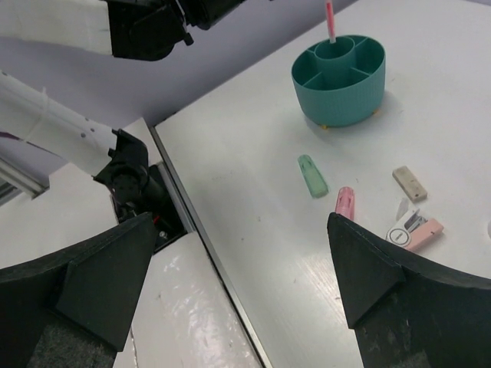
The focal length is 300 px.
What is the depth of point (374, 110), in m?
0.497
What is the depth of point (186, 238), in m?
0.489
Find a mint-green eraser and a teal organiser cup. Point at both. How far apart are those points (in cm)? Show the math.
Mint-green eraser: at (312, 175), depth ≈ 47.3 cm
Teal organiser cup: at (337, 96), depth ≈ 45.4 cm
Gap across the image ≈ 12.4 cm
Depth gap = 47.3 - 45.4 = 1.9 cm
Distance = √(gap across the image² + depth gap²) = √(12.4² + 1.9²) = 12.5 cm
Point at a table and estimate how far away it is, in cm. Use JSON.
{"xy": [245, 146], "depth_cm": 57.7}
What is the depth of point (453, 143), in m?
0.436
